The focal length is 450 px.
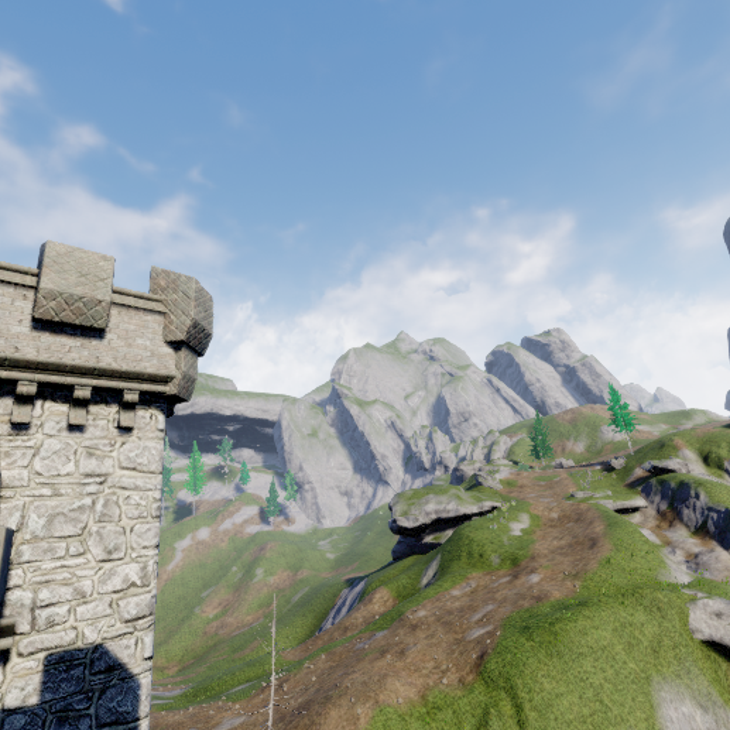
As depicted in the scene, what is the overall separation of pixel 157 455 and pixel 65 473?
1.91m

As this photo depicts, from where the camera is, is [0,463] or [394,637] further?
[394,637]

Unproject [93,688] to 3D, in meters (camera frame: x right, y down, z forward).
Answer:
(-5.38, 6.42, 9.40)

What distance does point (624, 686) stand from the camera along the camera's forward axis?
72.7 feet

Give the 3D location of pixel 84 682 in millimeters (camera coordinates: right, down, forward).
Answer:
(-5528, 6253, 9319)

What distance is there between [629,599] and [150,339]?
91.9 ft

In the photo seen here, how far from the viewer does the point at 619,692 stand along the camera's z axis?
21976 millimetres

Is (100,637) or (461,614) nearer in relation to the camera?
(100,637)

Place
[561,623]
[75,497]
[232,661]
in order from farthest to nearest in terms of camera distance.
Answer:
[232,661]
[561,623]
[75,497]

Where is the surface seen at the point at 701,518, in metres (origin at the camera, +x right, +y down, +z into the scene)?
(30.39, 13.84, 40.35)

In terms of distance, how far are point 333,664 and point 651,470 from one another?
1627 inches

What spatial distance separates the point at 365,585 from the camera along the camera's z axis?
53174 millimetres

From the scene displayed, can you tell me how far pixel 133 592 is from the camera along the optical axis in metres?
10.3

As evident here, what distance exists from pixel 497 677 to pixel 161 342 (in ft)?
78.1

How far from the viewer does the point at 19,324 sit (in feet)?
32.2

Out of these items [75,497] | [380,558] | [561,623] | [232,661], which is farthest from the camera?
[380,558]

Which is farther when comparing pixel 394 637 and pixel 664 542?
pixel 664 542

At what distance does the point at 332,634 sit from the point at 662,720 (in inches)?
1052

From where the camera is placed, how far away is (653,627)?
24.0 meters

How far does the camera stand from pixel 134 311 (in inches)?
452

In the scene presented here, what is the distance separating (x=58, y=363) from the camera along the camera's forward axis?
396 inches

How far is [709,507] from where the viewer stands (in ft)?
132

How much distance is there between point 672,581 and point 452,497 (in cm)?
2650
